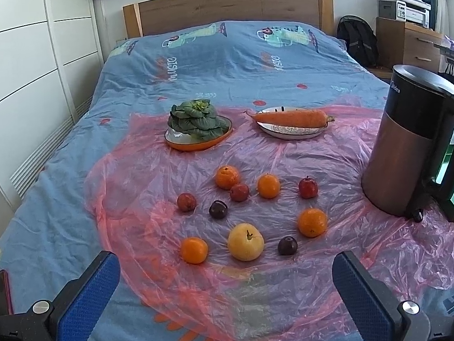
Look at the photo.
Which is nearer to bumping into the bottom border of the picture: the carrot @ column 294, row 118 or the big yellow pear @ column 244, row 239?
The big yellow pear.
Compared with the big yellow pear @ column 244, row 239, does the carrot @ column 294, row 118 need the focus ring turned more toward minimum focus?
No.
